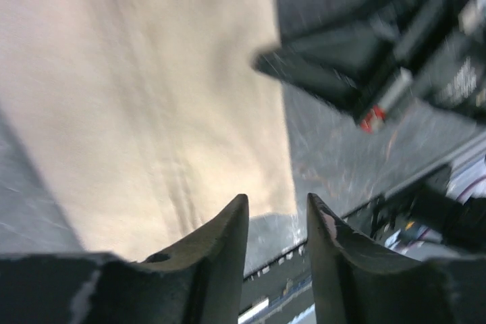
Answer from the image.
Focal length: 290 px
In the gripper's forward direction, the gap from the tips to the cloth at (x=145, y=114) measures 71 millimetres.
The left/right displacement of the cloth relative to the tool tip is 89 millimetres to the left.
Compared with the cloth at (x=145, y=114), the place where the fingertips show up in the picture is lower.
